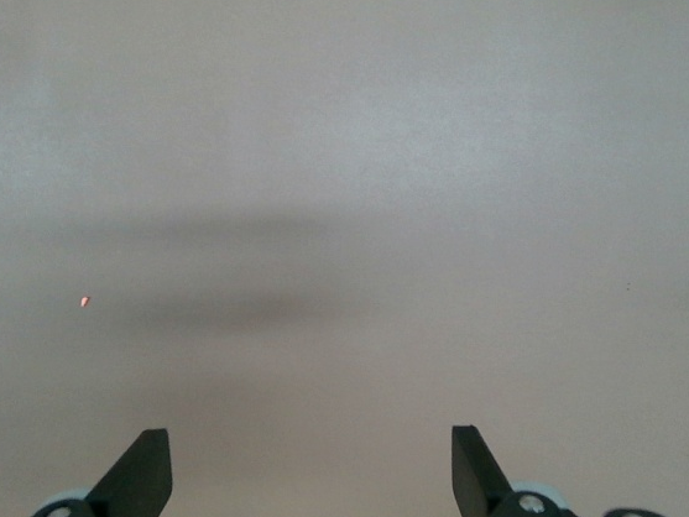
(1) how far the surface at x=369, y=311 from the surface at x=476, y=74
(A) 50.7 cm (B) 17.0 cm (C) 29.4 cm
Solution: C
(2) distance camera the surface at x=476, y=74
(A) 26.9 cm (B) 102.8 cm (C) 52.6 cm (D) 13.8 cm
Solution: C
(3) what is distance of the surface at x=369, y=311 to the camera
(A) 103.2 cm (B) 57.5 cm
Solution: B
(4) Depth reading at the surface at x=332, y=32?
(A) 128.5 cm (B) 201.9 cm (C) 81.8 cm (D) 52.0 cm
Solution: D
(5) Please report the distance between the lens and the surface at x=175, y=330.
(A) 96.3 cm (B) 58.2 cm (C) 159.2 cm (D) 263.2 cm
Solution: B
(6) Looking at this photo, what's the depth of the surface at x=71, y=317?
(A) 90.2 cm (B) 58.0 cm
Solution: B
(7) Depth of the surface at x=371, y=233 from the viewer?
(A) 88.3 cm (B) 55.9 cm (C) 220.6 cm (D) 139.6 cm
Solution: B
(8) Estimate depth: the surface at x=658, y=173.
(A) 54.3 cm (B) 79.7 cm (C) 117.1 cm
Solution: A
